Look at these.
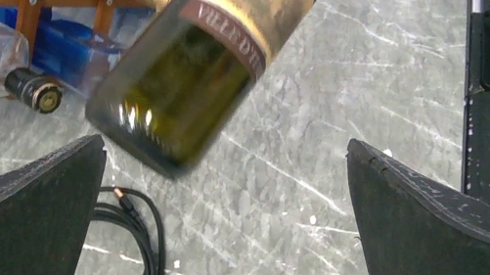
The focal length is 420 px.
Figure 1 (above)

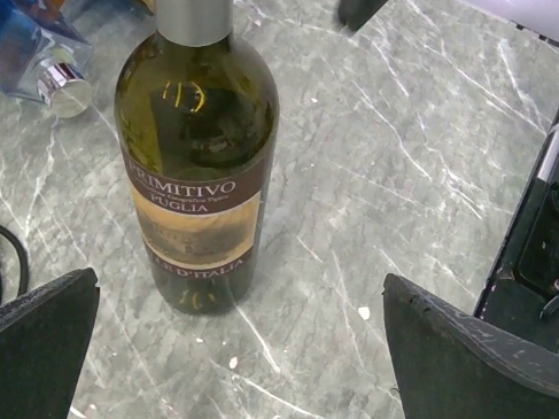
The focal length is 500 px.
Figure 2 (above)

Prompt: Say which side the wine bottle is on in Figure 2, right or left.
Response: left

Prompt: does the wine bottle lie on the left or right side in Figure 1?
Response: left

